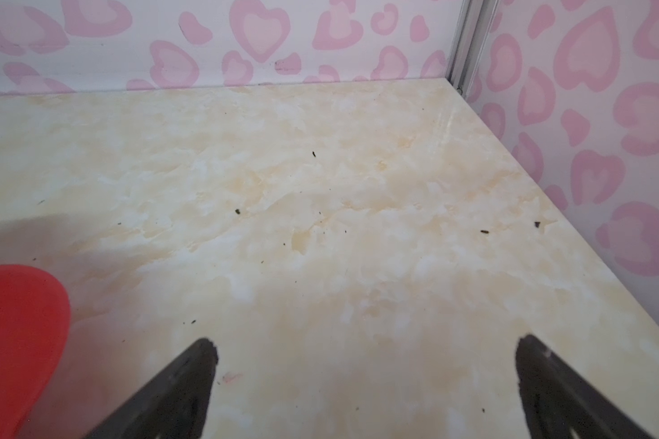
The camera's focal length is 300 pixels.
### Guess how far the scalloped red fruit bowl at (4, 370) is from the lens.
13.8cm

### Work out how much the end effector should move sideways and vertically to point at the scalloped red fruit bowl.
left by 16.2cm, then down by 4.6cm

